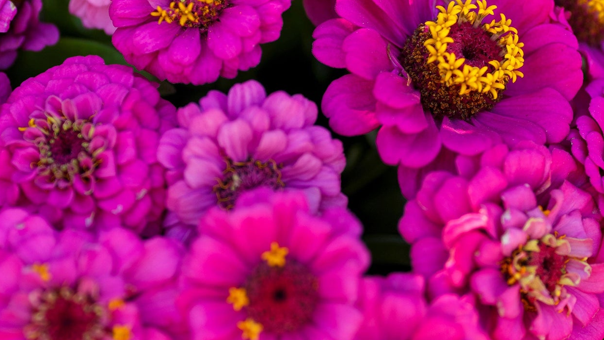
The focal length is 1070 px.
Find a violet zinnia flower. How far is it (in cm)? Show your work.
Location: (447, 57)
Edges: (312, 49), (580, 66)
Apparent span = sqrt((580 - 312)**2 + (66 - 49)**2) = 269 px
True span ~ 5.4 cm
Distance = focal length * true span / apparent span = 1070 * 5.4 / 269 = 21.5 cm
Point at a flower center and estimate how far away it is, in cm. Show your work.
Location: (463, 59)
Edges: (421, 98), (506, 19)
Apparent span = sqrt((506 - 421)**2 + (98 - 19)**2) = 116 px
True span ~ 2.4 cm
Distance = focal length * true span / apparent span = 1070 * 2.4 / 116 = 22.1 cm
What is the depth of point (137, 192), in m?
0.195
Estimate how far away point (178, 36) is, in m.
0.212
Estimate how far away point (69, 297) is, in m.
0.183
